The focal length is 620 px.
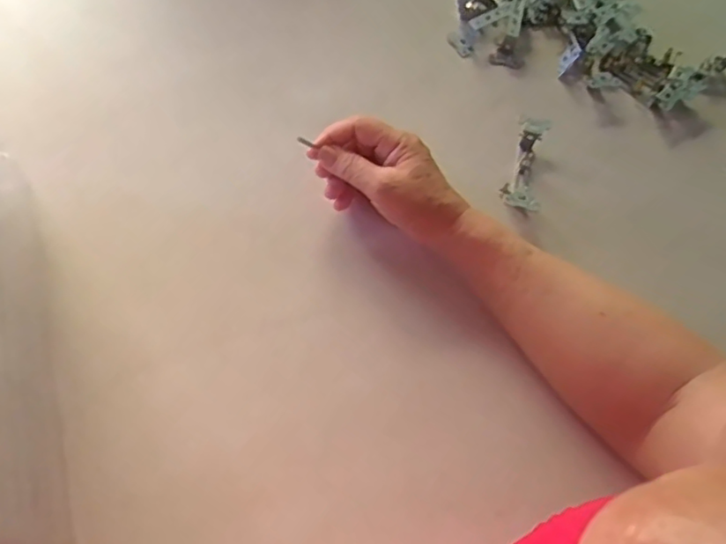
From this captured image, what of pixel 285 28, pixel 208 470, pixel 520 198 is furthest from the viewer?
pixel 285 28

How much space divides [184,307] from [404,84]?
12.78 inches

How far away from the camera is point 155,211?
0.563 metres

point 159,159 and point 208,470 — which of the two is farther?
point 159,159

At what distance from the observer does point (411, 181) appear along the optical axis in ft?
1.651

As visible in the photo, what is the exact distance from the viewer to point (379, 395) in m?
0.503

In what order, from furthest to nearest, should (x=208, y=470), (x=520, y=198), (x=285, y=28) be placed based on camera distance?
(x=285, y=28), (x=520, y=198), (x=208, y=470)

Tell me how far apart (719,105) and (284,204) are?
464 mm

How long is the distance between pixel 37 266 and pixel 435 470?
366 millimetres

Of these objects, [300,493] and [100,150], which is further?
[100,150]

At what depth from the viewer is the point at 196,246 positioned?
21.68 inches

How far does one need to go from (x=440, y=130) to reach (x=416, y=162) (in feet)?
0.492

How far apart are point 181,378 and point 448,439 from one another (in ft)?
0.708

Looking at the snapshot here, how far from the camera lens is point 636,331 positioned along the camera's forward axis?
1.498 ft

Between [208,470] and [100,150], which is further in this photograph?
[100,150]

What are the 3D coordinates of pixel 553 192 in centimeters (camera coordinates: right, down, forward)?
(18.5, -7.7, 60.4)

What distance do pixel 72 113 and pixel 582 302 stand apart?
49.9 centimetres

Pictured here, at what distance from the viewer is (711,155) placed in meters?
0.625

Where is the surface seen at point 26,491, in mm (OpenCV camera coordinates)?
(-204, 133, 378)

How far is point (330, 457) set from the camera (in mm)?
483

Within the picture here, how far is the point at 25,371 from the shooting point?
16.58 inches

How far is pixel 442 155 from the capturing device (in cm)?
64.8

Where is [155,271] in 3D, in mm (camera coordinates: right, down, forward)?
(-178, 0, 535)
